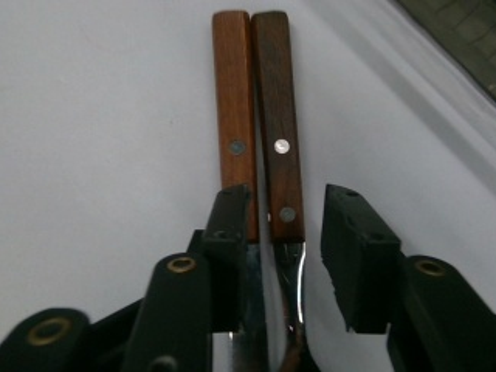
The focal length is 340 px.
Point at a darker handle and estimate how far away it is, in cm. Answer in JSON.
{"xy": [272, 47], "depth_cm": 13.5}
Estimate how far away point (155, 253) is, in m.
0.131
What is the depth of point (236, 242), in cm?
7.1
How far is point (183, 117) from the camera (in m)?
0.142
